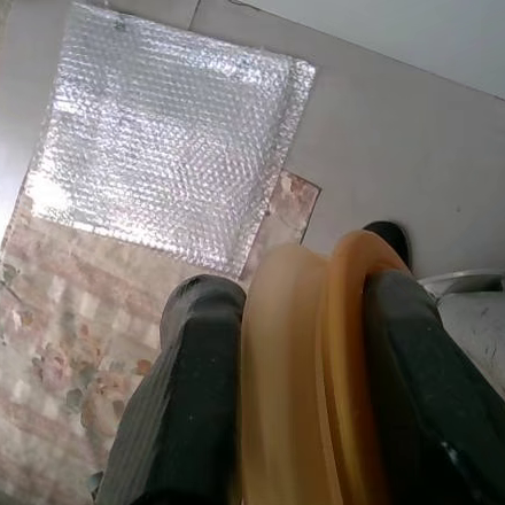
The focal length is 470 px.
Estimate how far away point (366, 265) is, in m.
0.09
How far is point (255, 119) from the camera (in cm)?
59.6
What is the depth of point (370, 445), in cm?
6.6
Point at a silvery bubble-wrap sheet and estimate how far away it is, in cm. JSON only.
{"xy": [170, 129], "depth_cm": 60.7}
